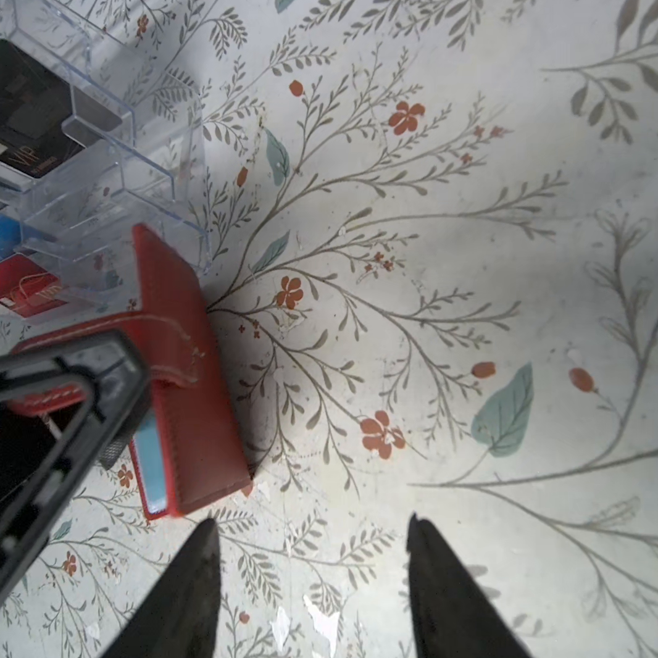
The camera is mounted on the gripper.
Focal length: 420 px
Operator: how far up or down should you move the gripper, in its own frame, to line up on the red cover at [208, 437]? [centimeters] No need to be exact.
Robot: down by 4
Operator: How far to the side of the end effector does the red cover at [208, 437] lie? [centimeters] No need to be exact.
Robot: left by 4
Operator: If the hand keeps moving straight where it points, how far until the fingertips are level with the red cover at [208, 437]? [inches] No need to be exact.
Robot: 3
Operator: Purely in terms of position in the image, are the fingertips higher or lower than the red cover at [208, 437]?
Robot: lower
